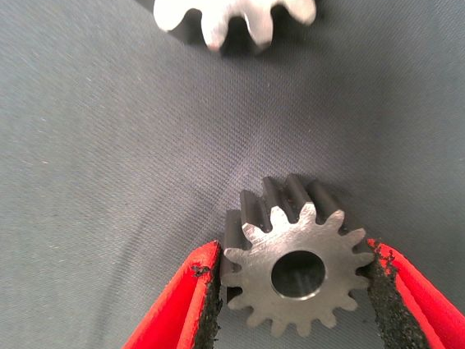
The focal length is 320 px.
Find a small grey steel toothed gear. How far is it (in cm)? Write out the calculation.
Position in the image: (291, 265)
Edge pixels: (224, 249), (367, 263)
Size in pixels = √((367 - 224)² + (263 - 249)²) = 144 px
Physical size ≈ 3.7 cm
Depth = focal length · physical size / size in pixels = 320 · 3.7 / 144 = 8.2 cm
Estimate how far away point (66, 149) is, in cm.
9.2
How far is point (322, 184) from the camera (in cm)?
10.6
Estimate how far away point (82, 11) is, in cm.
8.2
